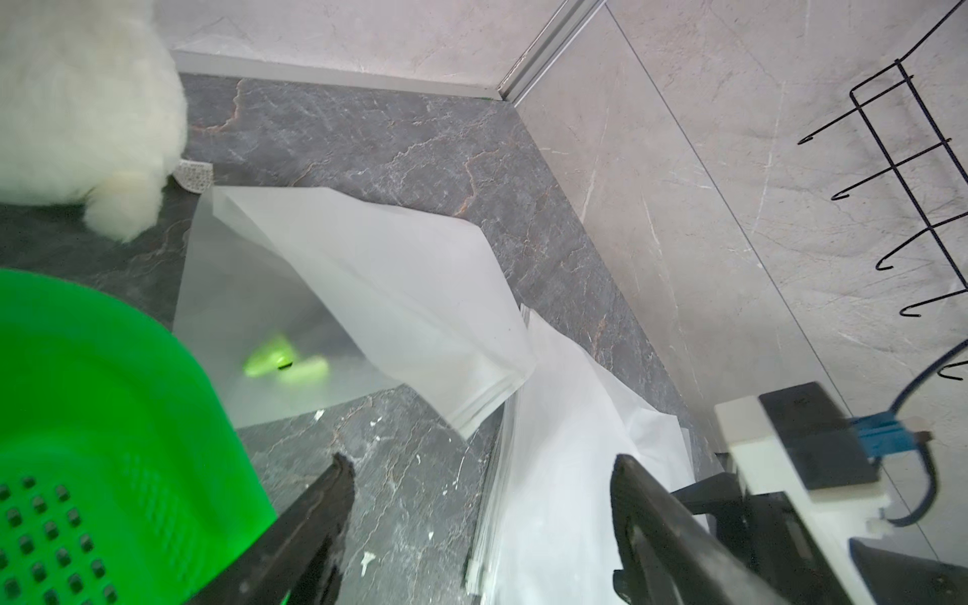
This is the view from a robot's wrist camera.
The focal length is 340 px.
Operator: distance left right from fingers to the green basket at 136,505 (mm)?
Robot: left 157 millimeters
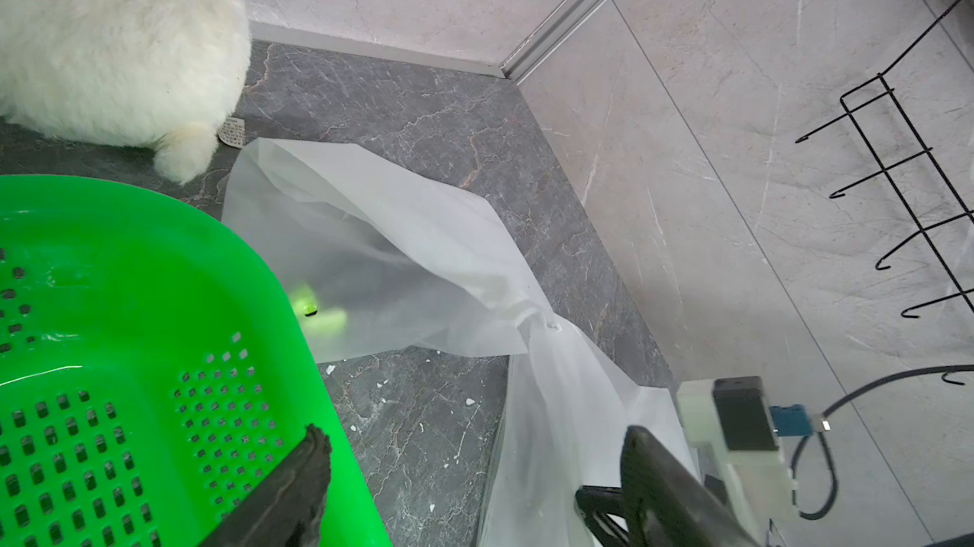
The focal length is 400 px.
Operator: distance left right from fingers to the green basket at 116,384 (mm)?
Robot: left 171 millimeters
